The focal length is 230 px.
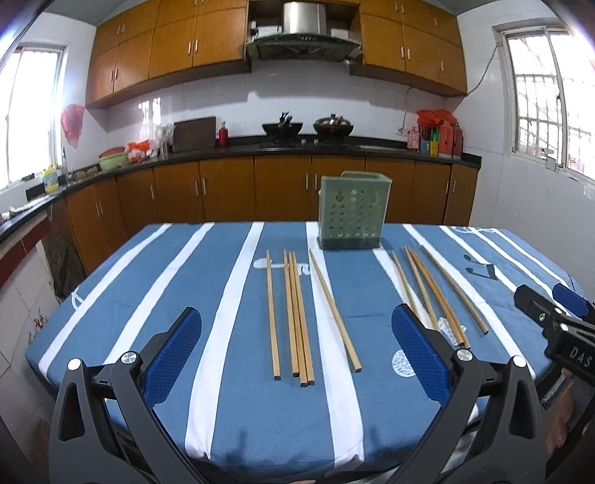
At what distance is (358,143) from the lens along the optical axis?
1932 mm

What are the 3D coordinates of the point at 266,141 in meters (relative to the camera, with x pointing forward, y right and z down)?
(1.867, -0.272, -0.877)

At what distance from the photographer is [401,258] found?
0.419 m

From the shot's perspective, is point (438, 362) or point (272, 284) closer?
point (438, 362)

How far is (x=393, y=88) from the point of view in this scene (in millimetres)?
1709

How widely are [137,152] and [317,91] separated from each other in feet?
5.679

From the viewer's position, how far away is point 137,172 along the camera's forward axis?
4.402 feet

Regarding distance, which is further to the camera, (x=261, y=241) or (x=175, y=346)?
(x=261, y=241)

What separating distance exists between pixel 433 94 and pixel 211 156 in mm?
2253

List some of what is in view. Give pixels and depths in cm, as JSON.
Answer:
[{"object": "blue tablecloth", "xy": [231, 417], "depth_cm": 15.5}, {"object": "upright pale green utensil holder", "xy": [351, 216], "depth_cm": 42.2}]

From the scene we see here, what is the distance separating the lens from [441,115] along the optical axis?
165.5 cm

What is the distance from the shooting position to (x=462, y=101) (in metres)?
1.503

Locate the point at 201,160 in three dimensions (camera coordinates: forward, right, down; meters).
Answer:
(1.378, -0.638, -0.543)

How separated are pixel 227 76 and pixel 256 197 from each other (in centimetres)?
121.8

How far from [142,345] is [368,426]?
10.37 inches

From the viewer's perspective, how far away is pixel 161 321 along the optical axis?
0.257 meters

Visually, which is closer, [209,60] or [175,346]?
[175,346]

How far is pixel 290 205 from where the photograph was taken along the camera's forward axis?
1576 mm
